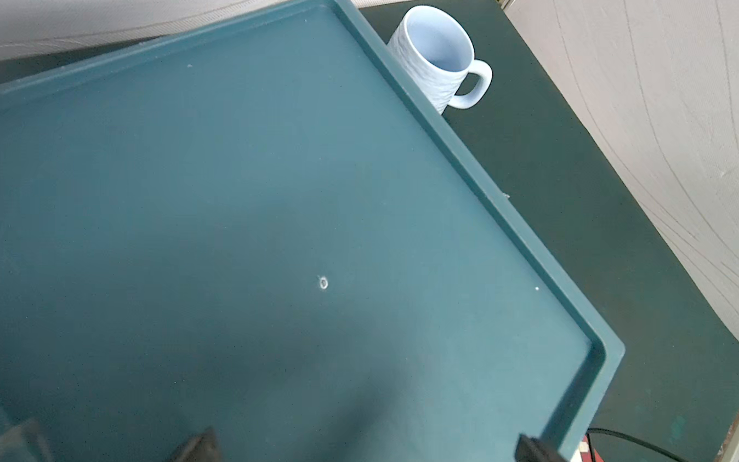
1. For the spot at (232, 261) and the spot at (732, 190), whose distance to the camera is larger?
The spot at (732, 190).
2. Say the depth of the spot at (681, 232). (in millimeters) Roughly is fine.
608 mm.
3. Please report the distance between the lens and the spot at (352, 371). (in millimeters) Roughly is fine.
117 mm.
